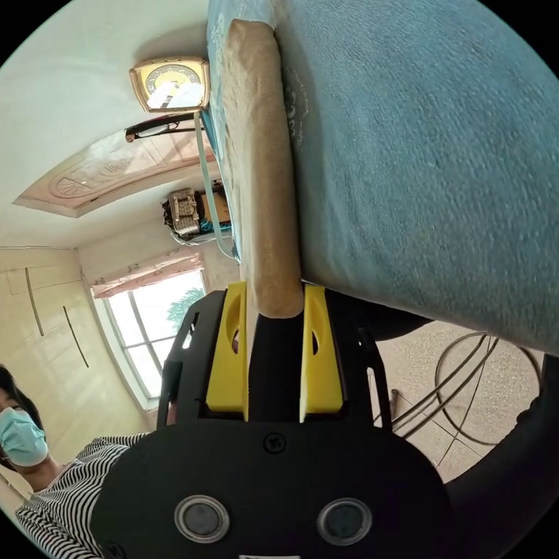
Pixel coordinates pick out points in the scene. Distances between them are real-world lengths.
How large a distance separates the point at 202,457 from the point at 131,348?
4014mm

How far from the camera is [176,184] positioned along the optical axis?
1712 mm

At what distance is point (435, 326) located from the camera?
503mm

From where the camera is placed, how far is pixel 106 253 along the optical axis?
232.8 centimetres

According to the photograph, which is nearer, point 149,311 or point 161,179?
point 161,179

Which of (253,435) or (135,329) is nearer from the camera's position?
(253,435)

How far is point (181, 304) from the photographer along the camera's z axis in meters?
2.864

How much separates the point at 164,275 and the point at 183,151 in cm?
179.1

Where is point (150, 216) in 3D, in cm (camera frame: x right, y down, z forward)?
(-177.8, -89.8, 233.8)

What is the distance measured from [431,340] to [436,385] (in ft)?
0.565

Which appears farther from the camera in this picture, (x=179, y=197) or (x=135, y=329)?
(x=135, y=329)

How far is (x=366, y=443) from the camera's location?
0.133ft

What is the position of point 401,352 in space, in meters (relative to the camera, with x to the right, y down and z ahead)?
(0.492, 0.284, 0.673)

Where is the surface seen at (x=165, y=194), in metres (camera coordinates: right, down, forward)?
(-1.240, -0.947, 1.860)

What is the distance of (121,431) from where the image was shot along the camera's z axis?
190.6cm

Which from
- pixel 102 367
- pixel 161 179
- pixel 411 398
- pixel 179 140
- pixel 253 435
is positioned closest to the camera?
pixel 253 435

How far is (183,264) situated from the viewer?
2604 millimetres

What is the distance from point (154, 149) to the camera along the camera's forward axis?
112.5 centimetres

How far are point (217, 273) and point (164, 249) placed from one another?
33.53 inches

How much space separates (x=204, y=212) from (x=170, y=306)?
1668mm

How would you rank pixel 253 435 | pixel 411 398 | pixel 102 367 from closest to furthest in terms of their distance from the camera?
pixel 253 435, pixel 411 398, pixel 102 367

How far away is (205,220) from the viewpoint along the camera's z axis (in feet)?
6.696

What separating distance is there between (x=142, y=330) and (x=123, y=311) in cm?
47.9
